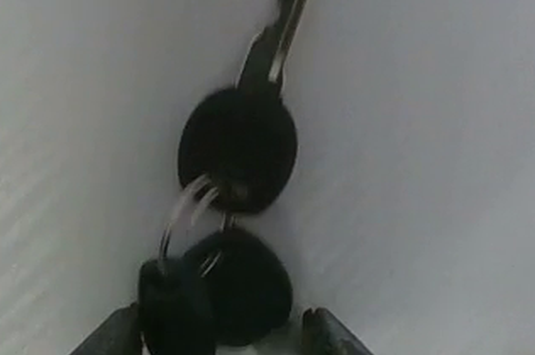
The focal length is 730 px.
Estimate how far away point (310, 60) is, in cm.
14.1
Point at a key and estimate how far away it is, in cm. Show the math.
Pixel: (244, 271)
Edges: (222, 231), (264, 336)
Size in pixels = √((264 − 222)² + (336 − 231)²) = 113 px
Real size ≈ 2.3 cm
Depth = focal length × real size / size in pixels = 730 × 2.3 / 113 = 14.9 cm
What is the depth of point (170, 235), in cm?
14.6
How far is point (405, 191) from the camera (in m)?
0.146
